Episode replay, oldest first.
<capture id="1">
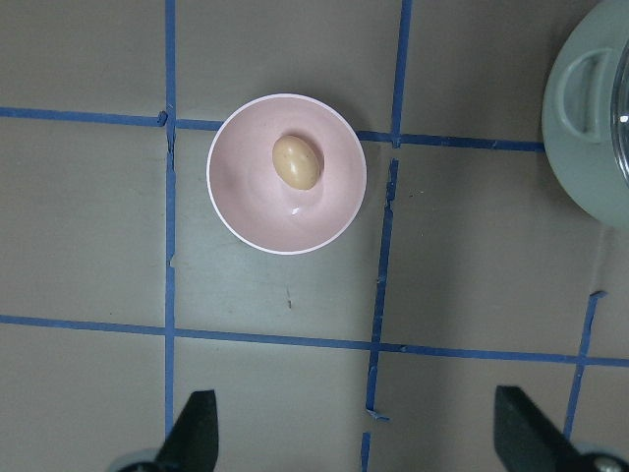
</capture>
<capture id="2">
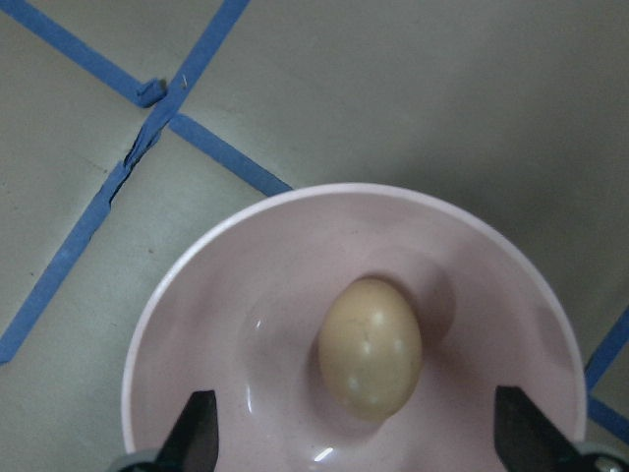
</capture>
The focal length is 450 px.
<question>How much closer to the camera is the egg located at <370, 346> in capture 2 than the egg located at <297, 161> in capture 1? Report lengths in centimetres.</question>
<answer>26.9 cm</answer>
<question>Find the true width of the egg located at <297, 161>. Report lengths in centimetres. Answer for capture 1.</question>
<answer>5.6 cm</answer>
